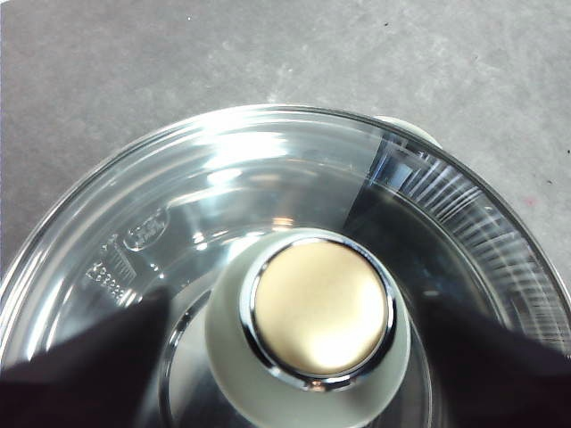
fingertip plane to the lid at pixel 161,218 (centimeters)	6.9
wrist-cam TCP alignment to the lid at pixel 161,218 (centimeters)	left by 6.3 / up by 0.1
